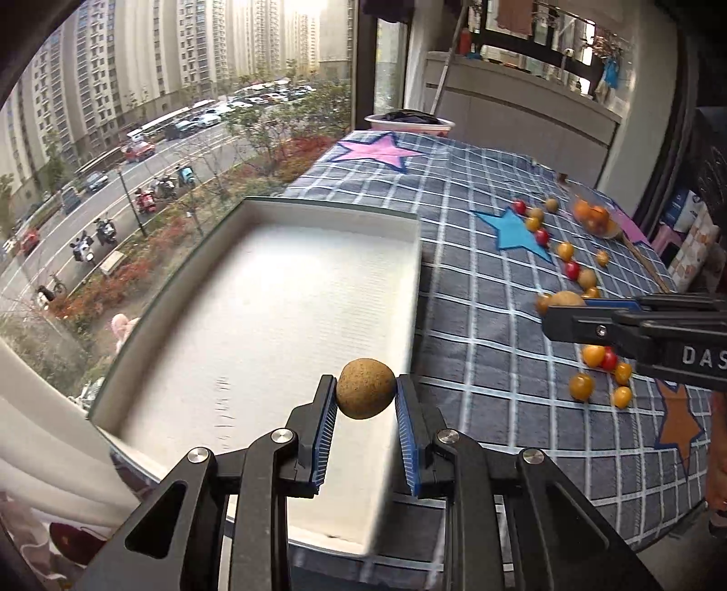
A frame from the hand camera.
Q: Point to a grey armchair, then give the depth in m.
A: I can't find the grey armchair in this picture.
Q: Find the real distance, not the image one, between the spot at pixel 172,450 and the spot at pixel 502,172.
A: 0.664 m
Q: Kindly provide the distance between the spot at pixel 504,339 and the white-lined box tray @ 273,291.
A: That's roughly 0.206 m.
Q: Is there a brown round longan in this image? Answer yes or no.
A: Yes.
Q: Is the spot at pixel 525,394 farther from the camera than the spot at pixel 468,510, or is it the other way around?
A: The spot at pixel 525,394 is further away.
